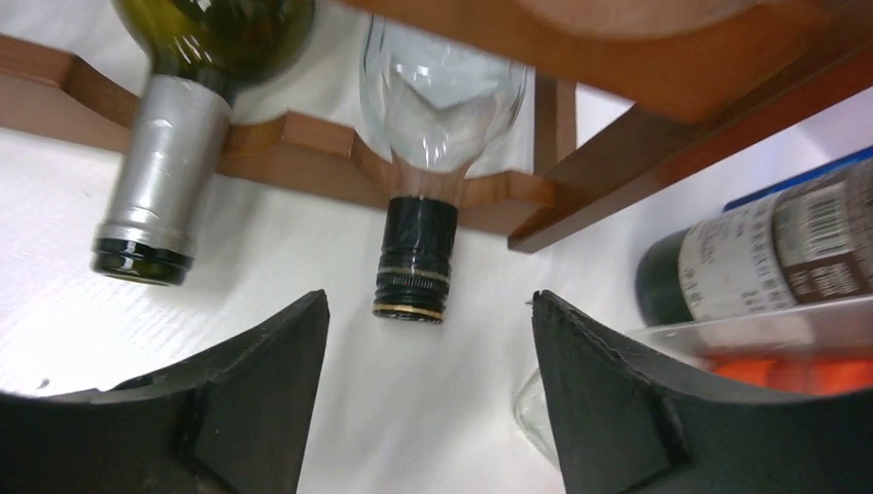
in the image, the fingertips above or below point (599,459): Above
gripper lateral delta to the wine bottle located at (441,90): Right 0.4 centimetres
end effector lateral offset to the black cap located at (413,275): Left 0.6 centimetres
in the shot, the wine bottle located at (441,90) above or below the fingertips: Above
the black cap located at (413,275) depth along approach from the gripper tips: 1.6 centimetres
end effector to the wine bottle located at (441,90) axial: 7.2 centimetres
